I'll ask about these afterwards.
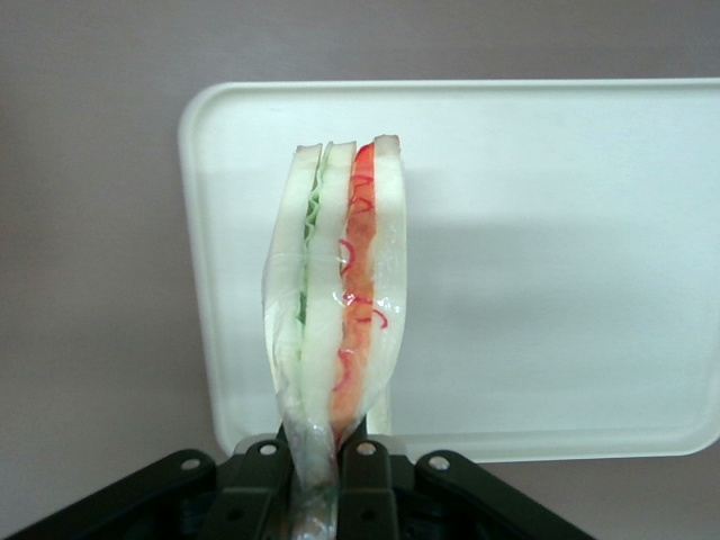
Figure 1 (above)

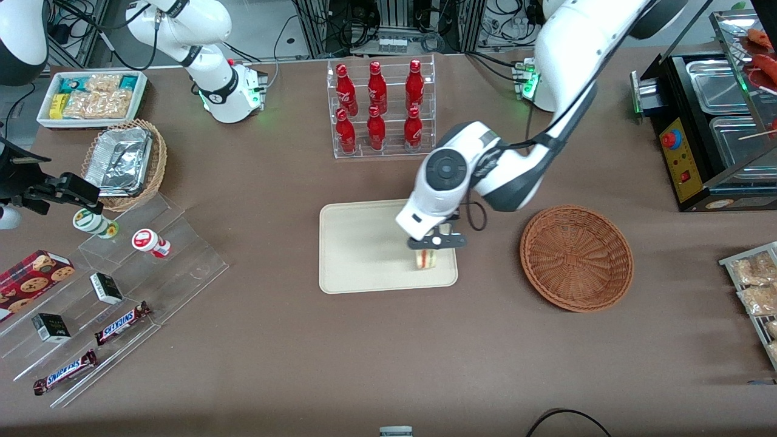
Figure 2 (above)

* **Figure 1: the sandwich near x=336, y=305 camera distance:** 14cm
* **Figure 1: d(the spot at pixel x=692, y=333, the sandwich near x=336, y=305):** 30cm
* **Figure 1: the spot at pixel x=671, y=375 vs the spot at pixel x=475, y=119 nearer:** the spot at pixel x=475, y=119
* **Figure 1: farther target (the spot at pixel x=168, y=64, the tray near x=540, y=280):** the tray near x=540, y=280
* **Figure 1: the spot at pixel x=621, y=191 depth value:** 28cm
